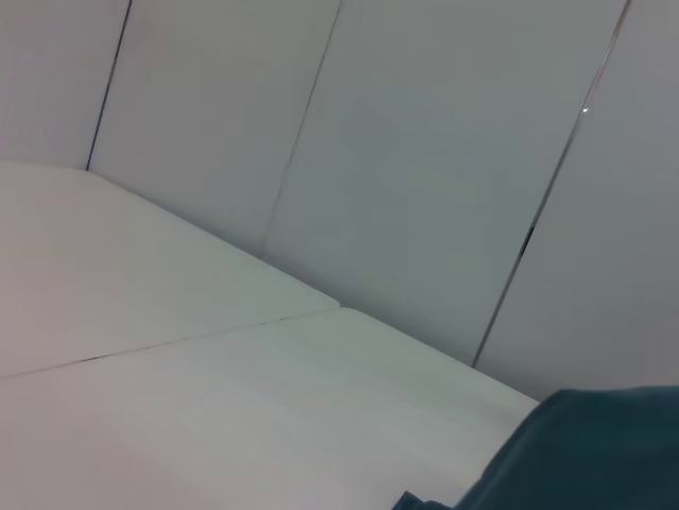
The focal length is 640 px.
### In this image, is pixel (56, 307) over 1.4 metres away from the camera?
No.

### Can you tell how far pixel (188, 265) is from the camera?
~0.882 metres.

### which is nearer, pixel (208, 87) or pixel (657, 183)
Pixel (657, 183).

